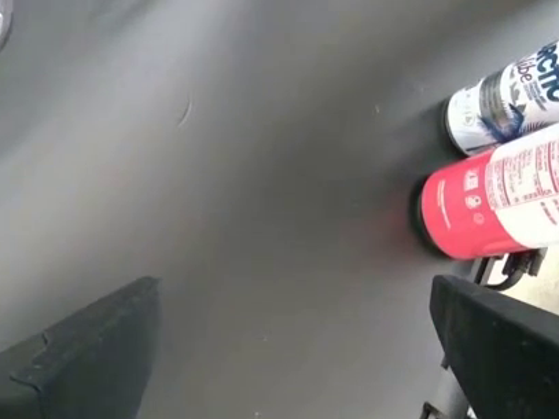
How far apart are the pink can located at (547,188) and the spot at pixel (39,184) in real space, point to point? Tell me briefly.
Approximately 10.0 in.
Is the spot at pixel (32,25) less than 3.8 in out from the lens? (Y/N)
N.
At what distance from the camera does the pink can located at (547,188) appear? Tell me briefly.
Maybe 9.1 in.
